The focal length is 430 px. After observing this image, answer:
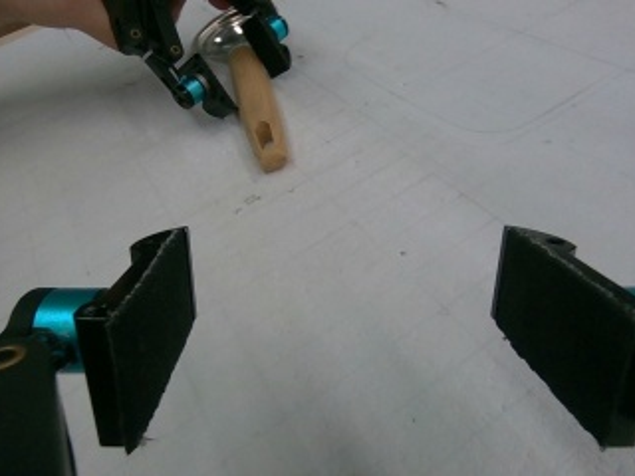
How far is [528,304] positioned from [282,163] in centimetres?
16.6

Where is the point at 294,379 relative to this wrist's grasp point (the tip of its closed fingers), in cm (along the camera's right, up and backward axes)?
(-1.3, -4.5, -4.4)

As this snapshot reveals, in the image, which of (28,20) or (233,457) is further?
(28,20)

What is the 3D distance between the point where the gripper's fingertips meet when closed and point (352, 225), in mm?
89

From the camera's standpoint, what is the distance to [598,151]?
0.205 metres

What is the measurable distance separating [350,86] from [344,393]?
7.83 inches

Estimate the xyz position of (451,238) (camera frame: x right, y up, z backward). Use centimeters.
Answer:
(5.7, 0.0, -18.6)

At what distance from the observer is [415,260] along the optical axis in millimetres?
182

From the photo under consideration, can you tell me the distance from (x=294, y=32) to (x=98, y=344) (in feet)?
1.094

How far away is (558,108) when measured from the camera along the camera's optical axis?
0.755 feet

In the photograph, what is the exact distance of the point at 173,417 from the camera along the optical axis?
0.154 metres

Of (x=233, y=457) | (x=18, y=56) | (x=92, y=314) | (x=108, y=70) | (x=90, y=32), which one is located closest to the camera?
(x=92, y=314)

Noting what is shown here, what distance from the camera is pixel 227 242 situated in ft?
0.676

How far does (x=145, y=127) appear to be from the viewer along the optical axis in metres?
0.288

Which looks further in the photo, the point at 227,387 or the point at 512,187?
the point at 512,187

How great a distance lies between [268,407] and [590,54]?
26.5 centimetres

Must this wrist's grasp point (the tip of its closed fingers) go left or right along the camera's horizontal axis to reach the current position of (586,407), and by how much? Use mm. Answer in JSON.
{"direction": "right", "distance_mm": 42}

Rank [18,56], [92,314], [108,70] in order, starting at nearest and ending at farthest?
1. [92,314]
2. [108,70]
3. [18,56]

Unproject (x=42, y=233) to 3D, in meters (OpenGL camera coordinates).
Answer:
(-0.154, 0.003, -0.234)

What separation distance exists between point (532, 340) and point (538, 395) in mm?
63

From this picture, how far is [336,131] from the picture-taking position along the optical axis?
0.815 feet

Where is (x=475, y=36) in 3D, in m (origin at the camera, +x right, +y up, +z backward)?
(0.105, 0.135, -0.292)

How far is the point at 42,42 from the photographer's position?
0.436 meters

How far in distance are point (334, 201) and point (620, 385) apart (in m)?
0.154

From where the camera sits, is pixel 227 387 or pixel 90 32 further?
pixel 90 32

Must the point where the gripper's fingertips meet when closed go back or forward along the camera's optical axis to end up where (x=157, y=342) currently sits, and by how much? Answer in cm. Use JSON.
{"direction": "back", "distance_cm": 3.1}

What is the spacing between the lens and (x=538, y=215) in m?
0.187
